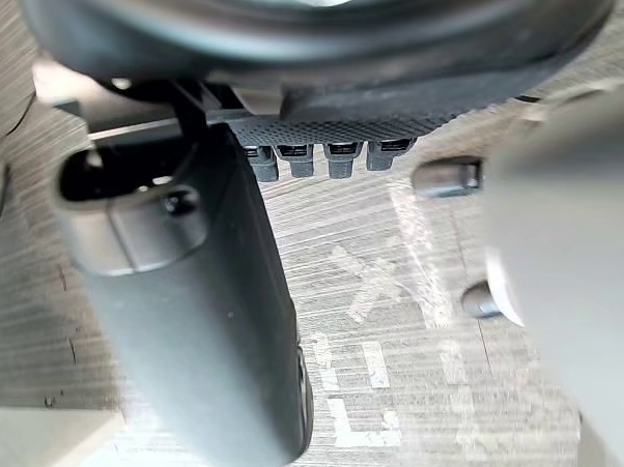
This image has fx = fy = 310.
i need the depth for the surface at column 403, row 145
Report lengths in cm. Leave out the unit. 11.3
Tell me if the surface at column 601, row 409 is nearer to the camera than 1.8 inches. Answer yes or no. no
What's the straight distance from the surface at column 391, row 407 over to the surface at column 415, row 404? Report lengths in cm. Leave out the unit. 5.3
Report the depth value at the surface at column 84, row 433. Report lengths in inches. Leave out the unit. 35.9
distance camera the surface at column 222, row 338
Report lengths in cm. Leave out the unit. 5.3
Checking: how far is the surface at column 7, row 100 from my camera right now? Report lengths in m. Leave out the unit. 0.893
